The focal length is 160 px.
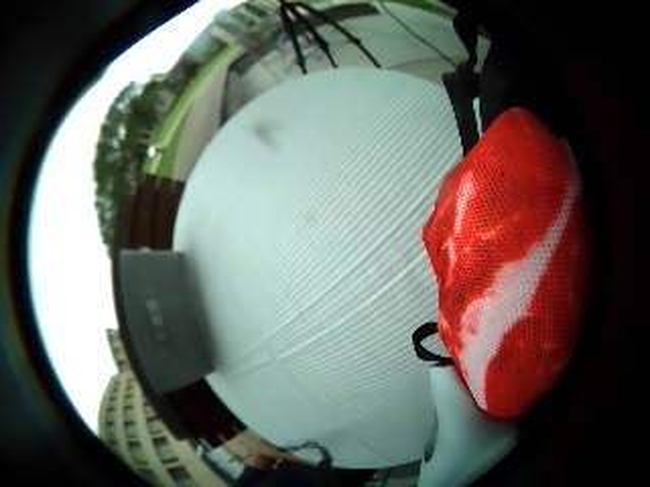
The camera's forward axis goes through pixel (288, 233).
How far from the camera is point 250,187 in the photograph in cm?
21.1

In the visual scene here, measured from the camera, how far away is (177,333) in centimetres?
26.9

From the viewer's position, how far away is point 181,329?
279 mm

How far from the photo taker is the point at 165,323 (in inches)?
10.15

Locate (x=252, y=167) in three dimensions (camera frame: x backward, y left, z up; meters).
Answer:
(-0.212, 0.051, 0.094)

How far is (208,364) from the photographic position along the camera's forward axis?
285 millimetres

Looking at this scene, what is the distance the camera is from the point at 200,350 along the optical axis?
288 mm

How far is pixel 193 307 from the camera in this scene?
316mm

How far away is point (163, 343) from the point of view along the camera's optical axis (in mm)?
238

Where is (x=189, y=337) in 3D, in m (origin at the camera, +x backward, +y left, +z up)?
(-0.285, 0.231, -0.247)

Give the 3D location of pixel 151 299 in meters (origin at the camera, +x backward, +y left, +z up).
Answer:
(-0.251, 0.295, -0.143)

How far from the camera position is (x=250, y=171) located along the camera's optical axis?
0.214 metres
